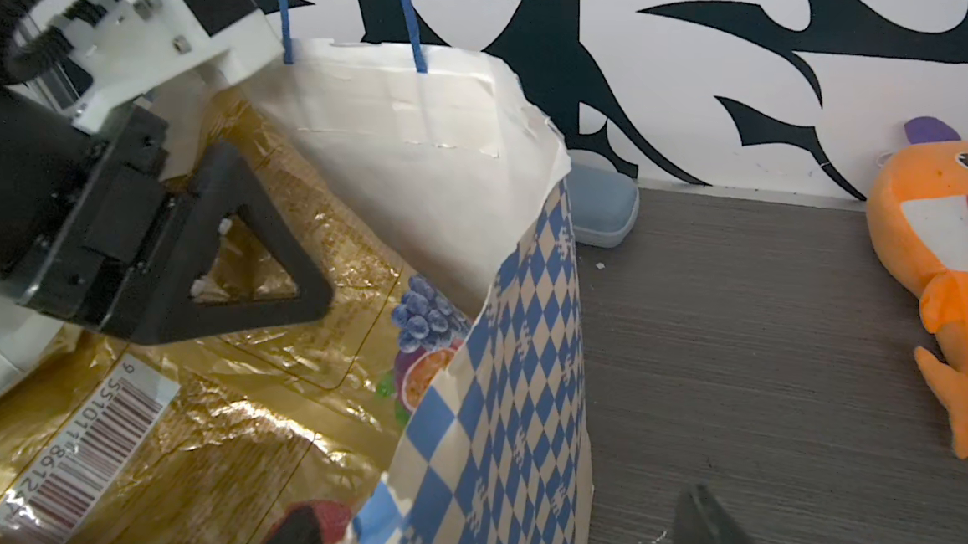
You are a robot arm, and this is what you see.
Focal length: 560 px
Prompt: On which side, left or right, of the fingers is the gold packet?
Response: Left

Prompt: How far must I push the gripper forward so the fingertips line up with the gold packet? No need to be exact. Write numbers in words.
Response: Ten centimetres

